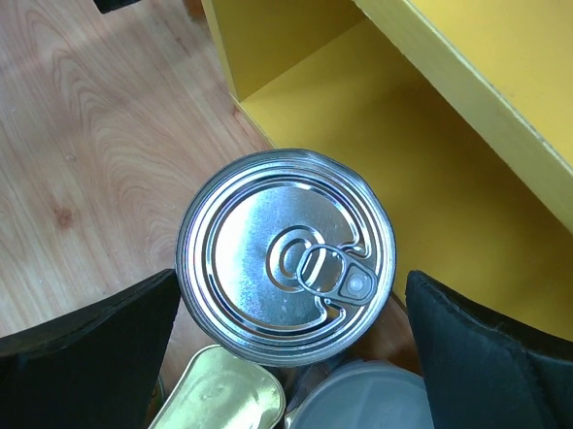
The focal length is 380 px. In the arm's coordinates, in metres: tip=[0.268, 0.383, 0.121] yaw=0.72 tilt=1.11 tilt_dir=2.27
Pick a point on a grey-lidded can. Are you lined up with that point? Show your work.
Grey-lidded can: pixel (286, 243)
Where the gripper would land if it went straight down: (291, 280)
Error right in the picture ≈ -0.002 m
Error up in the picture ≈ 0.013 m
Picture right, in the arm's axes = (cos(yaw), sin(yaw)) = (cos(0.72), sin(0.72)) = (0.752, 0.659)
Picture up, in the arm's axes = (-sin(yaw), cos(yaw)) = (-0.659, 0.752)
Move = error right · picture right + error up · picture up = -0.002 · (0.752, 0.659) + 0.013 · (-0.659, 0.752) = (-0.010, 0.008) m
New position = tip + move = (0.268, 0.383) + (-0.010, 0.008) = (0.258, 0.391) m
Distance to move = √((-0.010)² + 0.008²) = 0.013 m
Lined up (within 0.02 m)? 0.013 < 0.02, so yes
